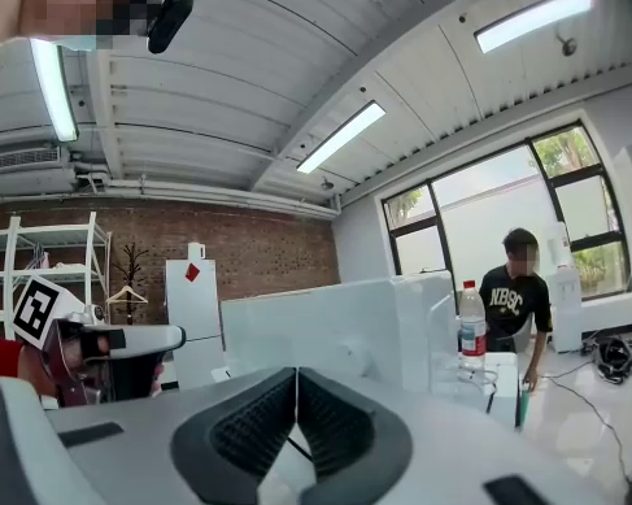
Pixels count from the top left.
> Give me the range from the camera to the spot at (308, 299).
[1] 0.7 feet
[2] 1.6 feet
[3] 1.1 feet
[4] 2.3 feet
1
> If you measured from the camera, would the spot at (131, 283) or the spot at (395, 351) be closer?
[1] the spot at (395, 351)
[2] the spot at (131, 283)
1
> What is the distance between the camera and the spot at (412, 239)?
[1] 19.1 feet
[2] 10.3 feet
2
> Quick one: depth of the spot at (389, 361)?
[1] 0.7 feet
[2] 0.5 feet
2
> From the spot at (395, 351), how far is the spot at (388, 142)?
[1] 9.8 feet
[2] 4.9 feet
1
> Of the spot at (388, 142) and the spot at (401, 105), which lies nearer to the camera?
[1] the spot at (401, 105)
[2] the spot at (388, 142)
1
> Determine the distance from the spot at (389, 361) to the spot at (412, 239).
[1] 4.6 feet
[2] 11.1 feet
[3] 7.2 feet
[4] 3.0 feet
2
